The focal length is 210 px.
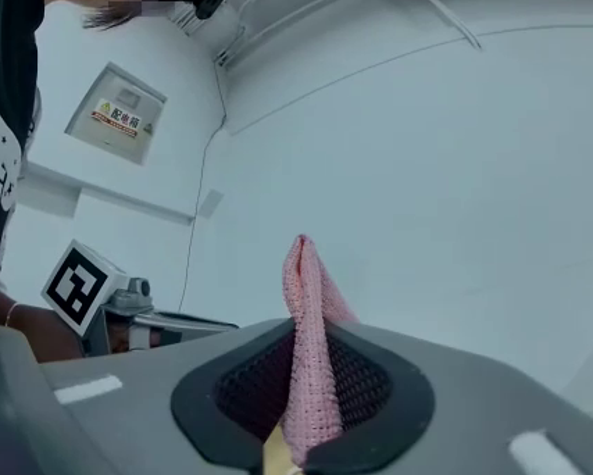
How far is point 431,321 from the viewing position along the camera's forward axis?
0.592 m

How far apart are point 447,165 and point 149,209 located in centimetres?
143.4

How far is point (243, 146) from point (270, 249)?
738mm

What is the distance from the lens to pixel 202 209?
124.9 cm

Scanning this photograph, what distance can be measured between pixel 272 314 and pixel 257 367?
0.918 metres

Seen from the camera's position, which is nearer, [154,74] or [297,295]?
[297,295]

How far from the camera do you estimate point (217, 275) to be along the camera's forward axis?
1.187 metres

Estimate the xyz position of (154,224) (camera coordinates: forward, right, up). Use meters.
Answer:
(1.054, -0.792, 0.059)

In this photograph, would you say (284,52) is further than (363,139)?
Yes

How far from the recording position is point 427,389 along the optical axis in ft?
0.157

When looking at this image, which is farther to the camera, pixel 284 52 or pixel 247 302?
pixel 284 52

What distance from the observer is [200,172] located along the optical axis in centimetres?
127.4

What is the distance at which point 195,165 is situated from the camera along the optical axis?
124.7cm

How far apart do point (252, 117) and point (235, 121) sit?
182 millimetres

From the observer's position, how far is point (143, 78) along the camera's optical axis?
0.959 metres

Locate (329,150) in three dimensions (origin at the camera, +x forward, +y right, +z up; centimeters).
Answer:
(91.4, 15.5, 40.4)

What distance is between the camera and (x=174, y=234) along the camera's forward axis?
1.144m

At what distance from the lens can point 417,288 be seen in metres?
0.637

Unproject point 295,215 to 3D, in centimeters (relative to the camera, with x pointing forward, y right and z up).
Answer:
(96.3, -0.7, 9.9)

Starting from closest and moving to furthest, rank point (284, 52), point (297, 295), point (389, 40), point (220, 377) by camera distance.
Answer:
1. point (220, 377)
2. point (297, 295)
3. point (389, 40)
4. point (284, 52)

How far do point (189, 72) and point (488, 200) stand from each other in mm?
2008

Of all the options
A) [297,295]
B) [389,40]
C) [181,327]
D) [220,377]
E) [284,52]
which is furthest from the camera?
[284,52]

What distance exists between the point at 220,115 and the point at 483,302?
1918mm
